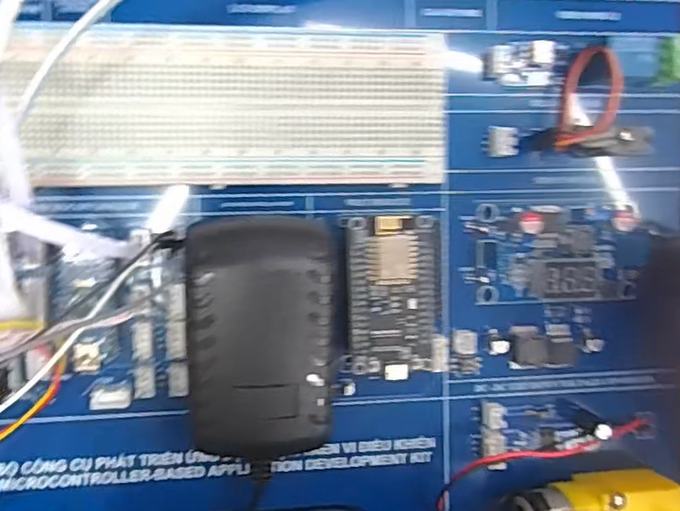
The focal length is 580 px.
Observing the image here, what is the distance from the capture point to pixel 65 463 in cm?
20.9

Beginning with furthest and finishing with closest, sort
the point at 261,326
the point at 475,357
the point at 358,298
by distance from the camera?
the point at 475,357 → the point at 358,298 → the point at 261,326

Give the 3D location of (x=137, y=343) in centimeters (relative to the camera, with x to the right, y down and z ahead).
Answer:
(-7.3, 3.1, 20.5)

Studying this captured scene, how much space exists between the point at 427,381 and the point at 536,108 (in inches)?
4.48

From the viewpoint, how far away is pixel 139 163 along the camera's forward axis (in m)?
0.20

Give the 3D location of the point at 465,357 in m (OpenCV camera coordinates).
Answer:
(0.048, 0.039, 0.236)

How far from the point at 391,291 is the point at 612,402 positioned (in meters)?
0.11

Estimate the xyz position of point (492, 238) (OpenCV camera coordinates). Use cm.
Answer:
(5.8, -0.7, 23.4)

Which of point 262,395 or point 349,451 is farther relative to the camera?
point 349,451

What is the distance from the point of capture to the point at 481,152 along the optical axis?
0.765 ft

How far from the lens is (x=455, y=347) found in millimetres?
234

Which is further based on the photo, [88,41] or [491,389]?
[491,389]

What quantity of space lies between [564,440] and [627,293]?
0.06m

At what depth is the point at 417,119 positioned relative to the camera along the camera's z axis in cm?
21.6

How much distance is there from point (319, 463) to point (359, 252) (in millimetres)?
84

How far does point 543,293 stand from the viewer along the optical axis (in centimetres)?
23.4

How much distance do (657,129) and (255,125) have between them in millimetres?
159

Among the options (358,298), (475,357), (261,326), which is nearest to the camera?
(261,326)

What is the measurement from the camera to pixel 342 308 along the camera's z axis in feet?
0.69

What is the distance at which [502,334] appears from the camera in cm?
23.9

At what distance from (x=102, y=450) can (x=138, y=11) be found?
0.16 metres

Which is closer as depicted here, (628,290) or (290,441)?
(290,441)

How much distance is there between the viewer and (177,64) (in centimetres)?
19.5
